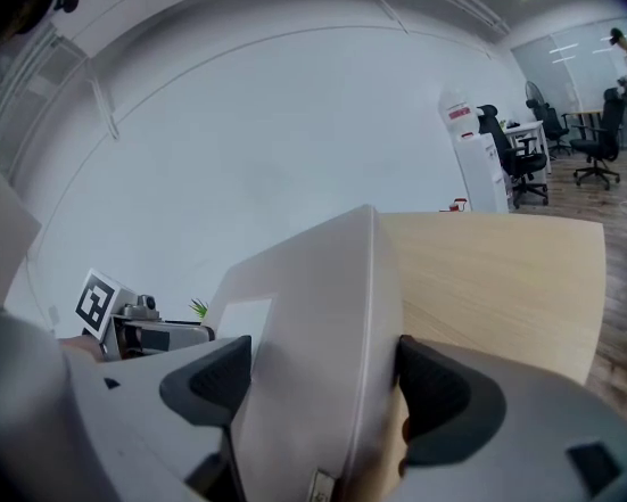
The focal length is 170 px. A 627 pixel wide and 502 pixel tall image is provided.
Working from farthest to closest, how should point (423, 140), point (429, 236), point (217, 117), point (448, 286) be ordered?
1. point (423, 140)
2. point (217, 117)
3. point (429, 236)
4. point (448, 286)

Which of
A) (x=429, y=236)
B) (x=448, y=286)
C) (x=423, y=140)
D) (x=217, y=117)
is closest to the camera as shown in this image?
(x=448, y=286)

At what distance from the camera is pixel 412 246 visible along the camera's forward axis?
1.167 feet

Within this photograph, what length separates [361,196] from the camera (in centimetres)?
100.9

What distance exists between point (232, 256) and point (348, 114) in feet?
3.637

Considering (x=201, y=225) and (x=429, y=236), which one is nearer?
(x=429, y=236)

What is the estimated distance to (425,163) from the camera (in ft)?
3.511

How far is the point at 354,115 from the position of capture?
0.904 metres

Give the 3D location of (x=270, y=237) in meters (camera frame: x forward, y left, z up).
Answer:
(0.937, 0.240, 0.075)

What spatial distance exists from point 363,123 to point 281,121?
1.694 ft

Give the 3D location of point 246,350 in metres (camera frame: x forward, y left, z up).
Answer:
(0.077, 0.035, -0.050)

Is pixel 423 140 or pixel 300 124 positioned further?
pixel 423 140

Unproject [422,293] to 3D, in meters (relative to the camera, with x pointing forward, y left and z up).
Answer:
(0.227, -0.165, -0.065)

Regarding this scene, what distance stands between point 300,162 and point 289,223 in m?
0.353

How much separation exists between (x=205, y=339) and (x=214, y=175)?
0.935 m

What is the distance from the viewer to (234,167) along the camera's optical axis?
83.2 cm

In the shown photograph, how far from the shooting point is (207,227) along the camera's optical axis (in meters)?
0.856

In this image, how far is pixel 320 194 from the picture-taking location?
0.954 meters

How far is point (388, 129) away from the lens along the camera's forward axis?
965 millimetres

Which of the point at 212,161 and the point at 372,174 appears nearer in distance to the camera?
the point at 212,161

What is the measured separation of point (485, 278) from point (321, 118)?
1100 millimetres

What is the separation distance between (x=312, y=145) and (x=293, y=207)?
38.3 cm

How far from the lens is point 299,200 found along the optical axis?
936 millimetres
